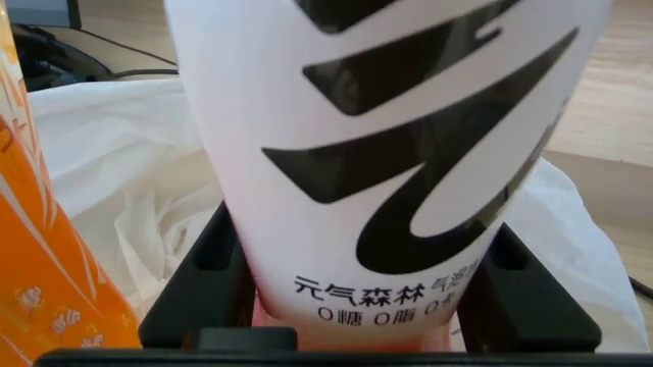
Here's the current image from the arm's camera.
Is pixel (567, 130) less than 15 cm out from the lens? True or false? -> False.
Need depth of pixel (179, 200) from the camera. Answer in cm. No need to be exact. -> Roughly 22 cm.
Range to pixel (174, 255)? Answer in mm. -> Roughly 191 mm.
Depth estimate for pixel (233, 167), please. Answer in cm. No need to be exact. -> It's about 6 cm away.
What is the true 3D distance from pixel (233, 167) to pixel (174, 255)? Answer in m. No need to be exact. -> Looks like 0.16 m.
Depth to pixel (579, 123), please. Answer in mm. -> Close to 341 mm.
